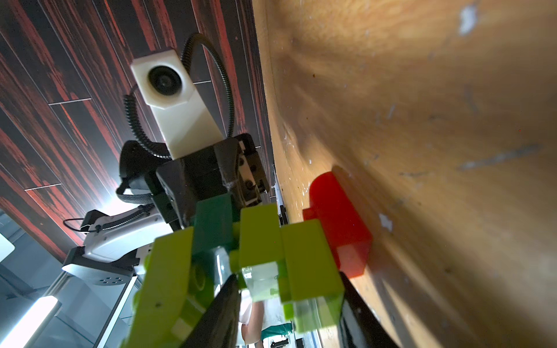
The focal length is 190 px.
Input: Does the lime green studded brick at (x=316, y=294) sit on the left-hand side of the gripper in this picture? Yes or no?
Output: no
